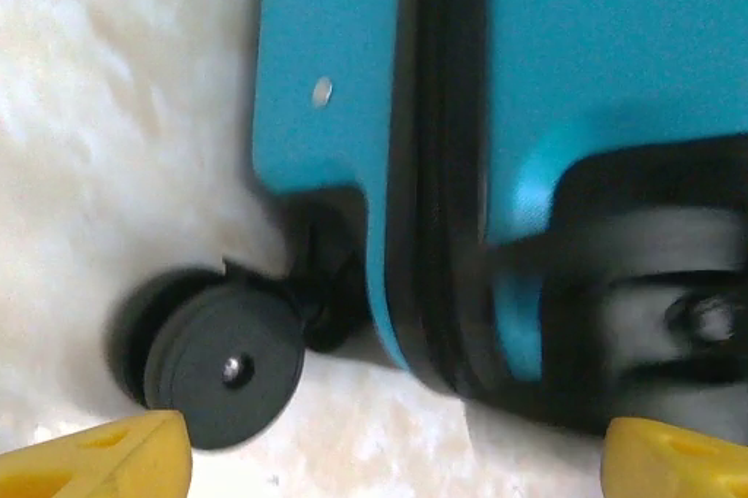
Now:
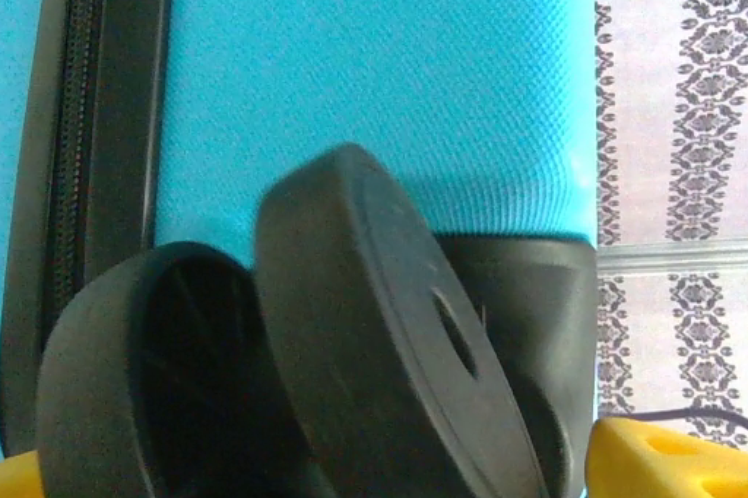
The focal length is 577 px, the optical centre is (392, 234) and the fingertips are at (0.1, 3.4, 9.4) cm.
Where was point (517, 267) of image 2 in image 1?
out of view
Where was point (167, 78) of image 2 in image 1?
[492, 35]
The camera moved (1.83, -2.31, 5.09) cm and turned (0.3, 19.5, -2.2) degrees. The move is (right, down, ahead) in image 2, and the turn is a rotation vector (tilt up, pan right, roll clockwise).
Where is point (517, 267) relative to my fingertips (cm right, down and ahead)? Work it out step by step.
In image 1: out of view, so can't triangulate
Estimated depth ≈ 10.8 cm
Right of the camera = (x - centre x) · depth / focal length = (517 - 392) · 10.8 / 577 = 2.3 cm
Down from the camera = (y - centre y) · depth / focal length = (267 - 234) · 10.8 / 577 = 0.6 cm
From the fingertips = (right, down, depth) - fingertips = (2.3, 0.6, 10.8) - (0.1, 3.4, 9.4) = (2.2, -2.8, 1.4) cm
If I closed now, would that point be between the fingertips? no
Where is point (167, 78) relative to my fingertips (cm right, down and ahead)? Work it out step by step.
In image 1: (492, 35)
Lens distortion: small
Without the rotation = (492, 35) rotated by (-0.3, -19.5, 2.2) degrees = (301, 39)
Disparity in x = 301 - 167 = 134 px
Pixels from centre = 301 - 392 = -91 px
Depth = (focal length · move right - pixels from centre · move ahead) / disparity = (577 · 1.83 - (-91) · 5.09) / 134 = (1055.91 - (-463.19)) / 134 = 1519.1 / 134 = 11.3 cm
Right of the camera = (x - centre x) · depth / focal length = (167 - 392) · 11.3 / 577 = -4.4 cm
Down from the camera = (y - centre y) · depth / focal length = (78 - 234) · 11.3 / 577 = -3.1 cm
From the fingertips = (right, down, depth) - fingertips = (-4.4, -3.1, 11.3) - (0.1, 3.4, 9.4) = (-4.5, -6.5, 1.9) cm
If I closed now, would that point be between the fingertips? no
